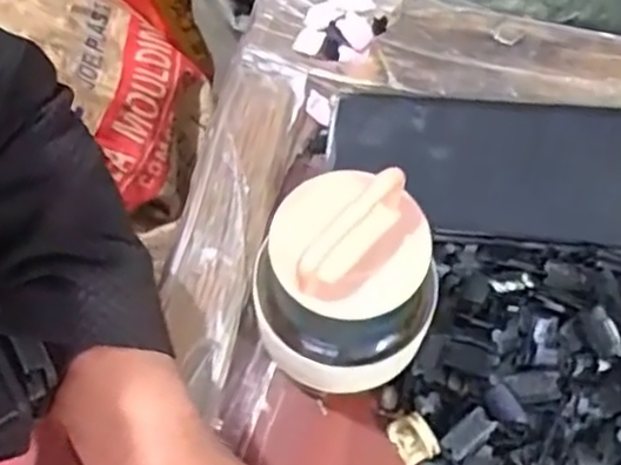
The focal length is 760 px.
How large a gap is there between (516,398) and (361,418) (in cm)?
7.3

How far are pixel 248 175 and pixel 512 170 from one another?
0.14 m

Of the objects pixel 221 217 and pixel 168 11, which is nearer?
pixel 221 217

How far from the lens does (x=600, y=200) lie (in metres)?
0.38

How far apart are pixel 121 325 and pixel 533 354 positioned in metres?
0.18

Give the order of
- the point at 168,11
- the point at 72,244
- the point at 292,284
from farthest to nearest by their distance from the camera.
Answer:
the point at 168,11
the point at 72,244
the point at 292,284

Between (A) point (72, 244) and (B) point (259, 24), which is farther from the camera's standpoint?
(B) point (259, 24)

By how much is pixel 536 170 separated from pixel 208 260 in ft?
0.57

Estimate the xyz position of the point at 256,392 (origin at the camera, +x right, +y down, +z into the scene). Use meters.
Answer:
(-0.026, 0.078, 0.369)

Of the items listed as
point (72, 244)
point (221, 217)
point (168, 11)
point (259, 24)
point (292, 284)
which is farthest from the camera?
point (168, 11)

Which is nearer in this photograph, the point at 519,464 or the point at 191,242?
the point at 519,464

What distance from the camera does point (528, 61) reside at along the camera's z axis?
412mm

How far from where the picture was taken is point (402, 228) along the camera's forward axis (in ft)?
0.93

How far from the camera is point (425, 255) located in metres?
0.28

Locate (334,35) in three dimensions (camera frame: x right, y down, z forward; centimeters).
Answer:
(1.4, -11.3, 43.6)

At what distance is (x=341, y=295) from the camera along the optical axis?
0.28 m

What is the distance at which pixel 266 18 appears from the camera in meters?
0.44

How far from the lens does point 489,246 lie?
38.4 centimetres

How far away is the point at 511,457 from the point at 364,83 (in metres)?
0.21

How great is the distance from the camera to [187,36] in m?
1.00

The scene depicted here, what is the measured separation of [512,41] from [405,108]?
0.247ft

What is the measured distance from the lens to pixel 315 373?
313mm

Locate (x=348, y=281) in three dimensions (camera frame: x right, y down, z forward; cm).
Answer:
(1.4, 1.8, 27.8)
